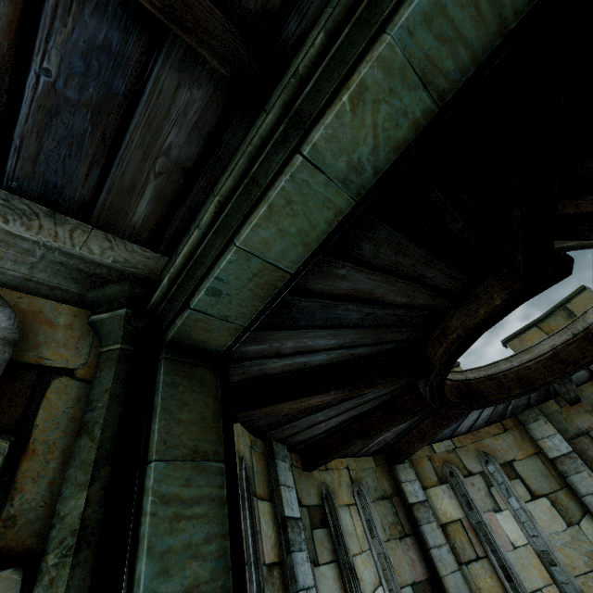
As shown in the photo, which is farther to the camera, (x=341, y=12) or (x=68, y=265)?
(x=68, y=265)

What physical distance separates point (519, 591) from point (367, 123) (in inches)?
327

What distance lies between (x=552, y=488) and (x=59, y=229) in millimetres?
9285

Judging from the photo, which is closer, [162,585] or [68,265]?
[162,585]

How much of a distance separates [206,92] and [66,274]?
1339 mm

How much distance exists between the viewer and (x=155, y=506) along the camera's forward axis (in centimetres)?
124

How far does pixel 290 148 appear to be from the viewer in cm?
126

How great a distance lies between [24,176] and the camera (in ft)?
5.65

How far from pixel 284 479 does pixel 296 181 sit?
448cm

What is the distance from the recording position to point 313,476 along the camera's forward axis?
540 centimetres

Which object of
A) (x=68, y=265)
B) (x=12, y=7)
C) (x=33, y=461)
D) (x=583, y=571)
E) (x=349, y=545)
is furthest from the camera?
(x=583, y=571)

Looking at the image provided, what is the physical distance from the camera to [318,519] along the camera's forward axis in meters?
4.85

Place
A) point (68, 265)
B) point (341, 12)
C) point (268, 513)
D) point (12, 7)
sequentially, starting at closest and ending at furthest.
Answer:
point (341, 12), point (12, 7), point (68, 265), point (268, 513)

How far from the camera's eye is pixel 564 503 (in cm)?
605

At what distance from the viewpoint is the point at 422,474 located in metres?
6.68

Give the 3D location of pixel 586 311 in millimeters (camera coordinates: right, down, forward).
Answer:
(4837, 255, 4938)

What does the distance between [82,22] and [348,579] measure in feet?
22.3

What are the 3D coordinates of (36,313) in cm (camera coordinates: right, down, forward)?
(-138, 9, 157)

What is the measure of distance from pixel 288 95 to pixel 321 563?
224 inches

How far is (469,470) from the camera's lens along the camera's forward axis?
6793mm

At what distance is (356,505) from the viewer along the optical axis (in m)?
5.62

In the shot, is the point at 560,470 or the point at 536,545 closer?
the point at 536,545

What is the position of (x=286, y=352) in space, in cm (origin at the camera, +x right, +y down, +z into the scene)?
(-10, 59, 313)
